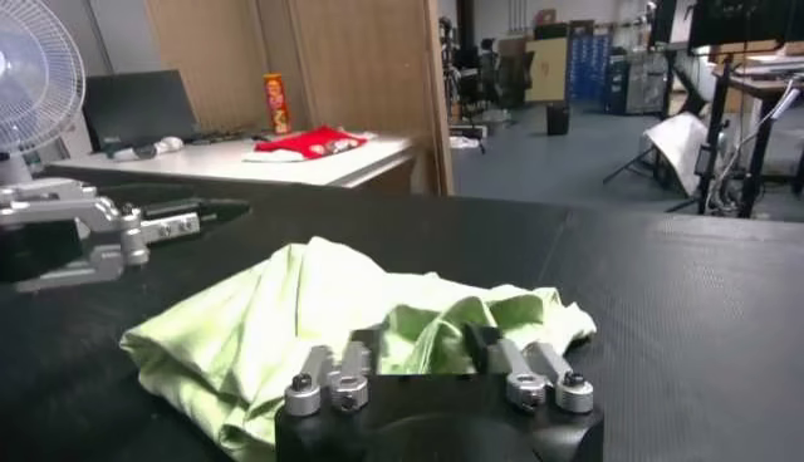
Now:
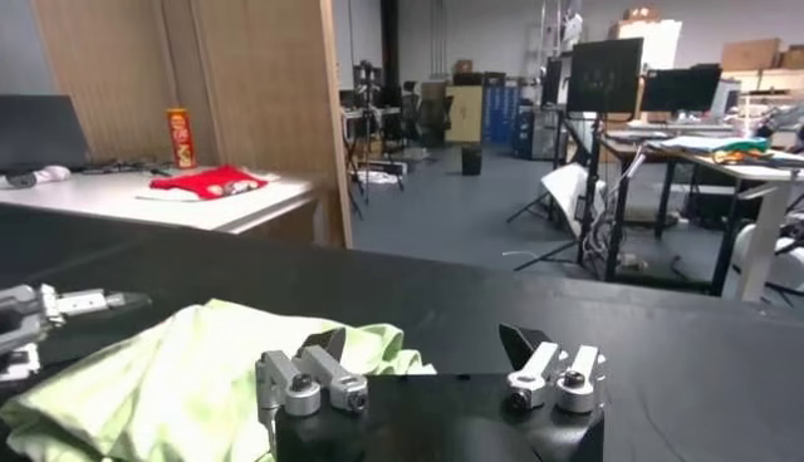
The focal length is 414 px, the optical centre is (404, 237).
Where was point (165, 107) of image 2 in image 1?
[261, 74]
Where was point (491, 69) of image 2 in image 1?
[577, 17]
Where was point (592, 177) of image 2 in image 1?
[718, 123]
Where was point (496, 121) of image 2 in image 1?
[583, 75]
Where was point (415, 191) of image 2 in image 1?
[498, 154]
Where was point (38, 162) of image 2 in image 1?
[155, 135]
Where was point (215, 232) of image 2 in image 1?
[327, 187]
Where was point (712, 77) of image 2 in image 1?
out of view
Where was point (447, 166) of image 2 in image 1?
[530, 127]
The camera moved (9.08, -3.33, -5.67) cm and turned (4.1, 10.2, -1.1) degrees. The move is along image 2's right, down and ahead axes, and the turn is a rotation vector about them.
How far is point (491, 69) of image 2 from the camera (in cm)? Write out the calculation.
Same point in image 1: (577, 17)
Lens distortion: small
With the camera's turn undone = (577, 17) rotated by (-4.1, -10.2, 1.1) degrees = (495, 67)
Shift in x = 495 - 491 = 4 px, too small to triangulate
Depth by eye ≈ 724.9 cm
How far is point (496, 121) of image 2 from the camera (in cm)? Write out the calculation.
Same point in image 1: (583, 75)
Lens distortion: small
With the camera's turn undone = (583, 75) rotated by (-4.1, -10.2, 1.1) degrees = (500, 119)
Shift in x = 500 - 496 = 4 px, too small to triangulate
Depth by eye ≈ 745.9 cm
